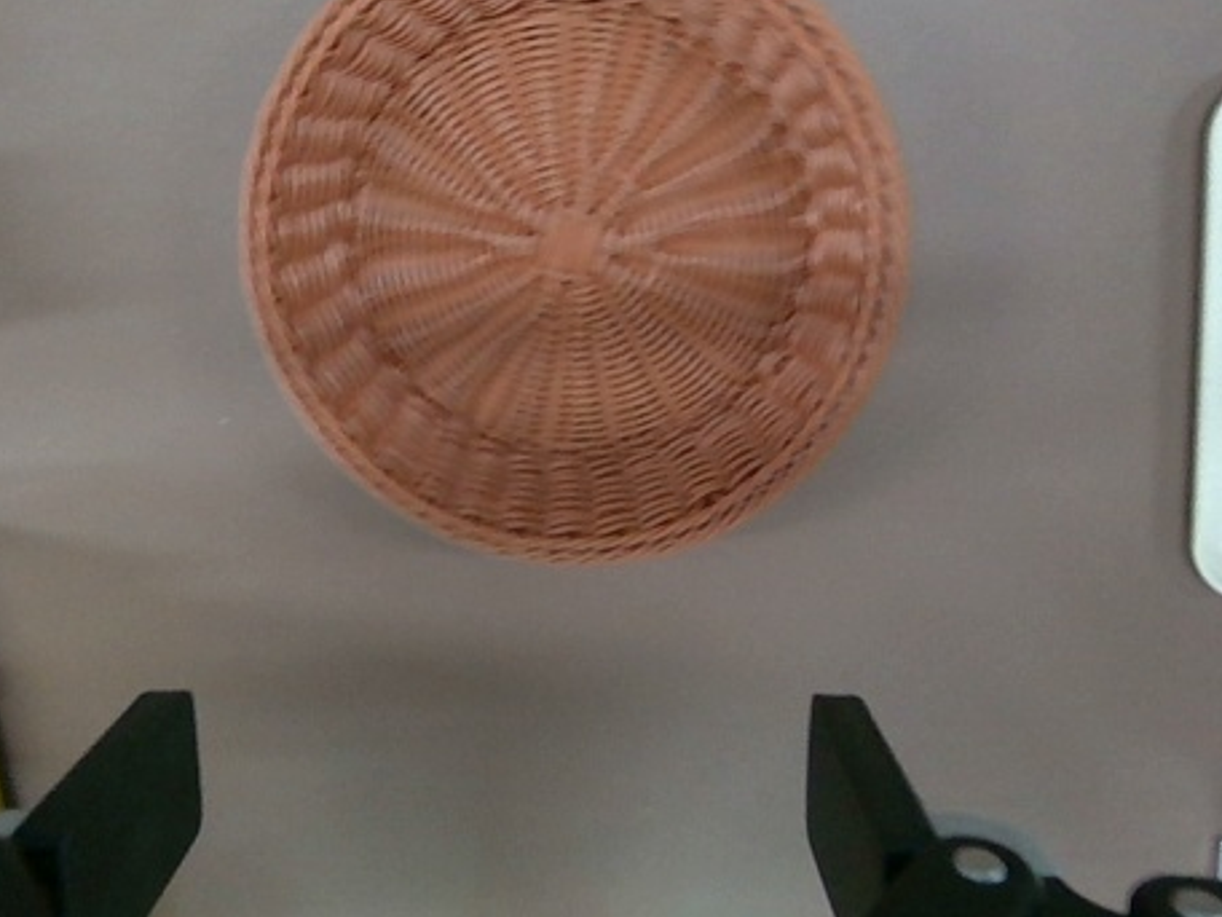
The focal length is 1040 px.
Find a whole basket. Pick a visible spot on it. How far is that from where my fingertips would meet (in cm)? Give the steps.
Where the fingertips would meet: at (511, 709), depth: about 16.3 cm
Whole basket: at (577, 207), depth: about 49.1 cm
Forward = object depth - fingertip depth = 49.1 - 16.3 = 32.8 cm
Right of the fingertips: about 0.7 cm
Down from the fingertips: about -13.2 cm
Total distance = sqrt(forward^2 + right^2 + down^2) = sqrt(32.8^2 + 0.7^2 + (-13.2)^2) = 35.4 cm
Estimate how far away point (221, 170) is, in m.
0.514
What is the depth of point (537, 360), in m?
0.514
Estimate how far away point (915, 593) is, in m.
0.547
